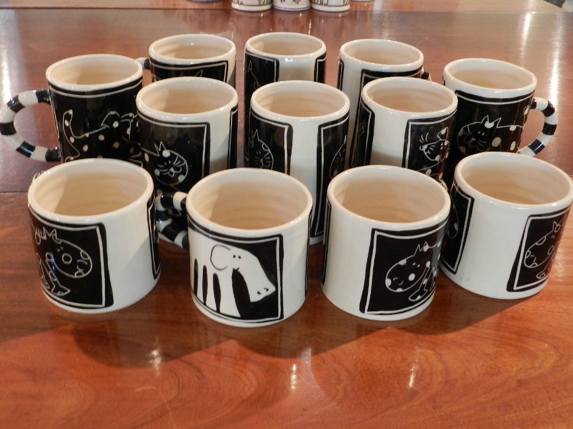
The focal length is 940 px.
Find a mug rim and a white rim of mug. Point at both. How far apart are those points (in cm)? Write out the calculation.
Mug rim: pixel (262, 181), depth ≈ 68.2 cm
White rim of mug: pixel (85, 169), depth ≈ 68.9 cm
Gap in the image plane ≈ 13.1 cm
Depth gap = 68.9 - 68.2 = 0.7 cm
Distance = √(gap in the image plane² + depth gap²) = √(13.1² + 0.7²) = 13.1 cm
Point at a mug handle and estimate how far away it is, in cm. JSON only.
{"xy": [545, 129], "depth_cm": 83.8}
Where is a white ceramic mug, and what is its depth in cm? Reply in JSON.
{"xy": [299, 136], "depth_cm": 69.4}
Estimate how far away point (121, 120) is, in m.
0.753
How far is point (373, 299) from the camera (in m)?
0.657
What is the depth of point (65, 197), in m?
0.689
